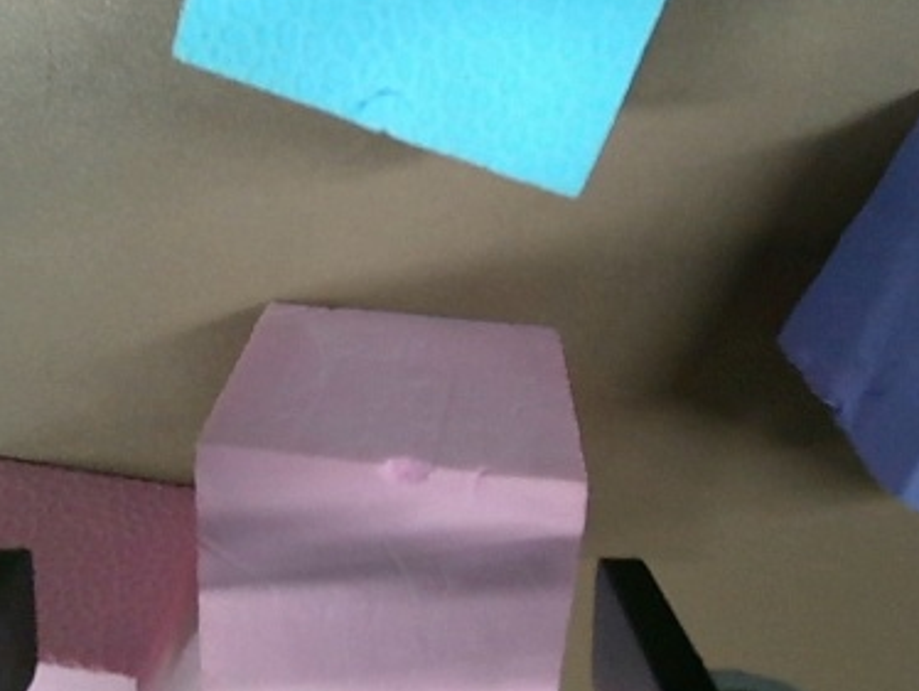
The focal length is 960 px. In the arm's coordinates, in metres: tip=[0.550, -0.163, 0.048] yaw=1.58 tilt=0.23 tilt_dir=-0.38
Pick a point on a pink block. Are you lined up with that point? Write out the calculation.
Pink block: pixel (394, 544)
Spot straight below the gripper: (316, 607)
Offset right in the image ≈ 0.014 m
Offset up in the image ≈ 0.017 m
Image right, in the arm's axes = (cos(yaw), sin(yaw)) = (cos(1.58), sin(1.58)) = (-0.009, 1.000)
Image up, in the arm's axes = (-sin(yaw), cos(yaw)) = (-1.000, -0.009)
Move = offset right × image right + offset up × image up = 0.014 × (-0.009, 1.000) + 0.017 × (-1.000, -0.009) = (-0.017, 0.014) m
Goal = tip + move = (0.550, -0.163) + (-0.017, 0.014) = (0.533, -0.149) m
Length of the move = √((-0.017)² + 0.014²) = 0.022 m
Lined up (within 0.02 m)? 0.022 ≥ 0.02, so no
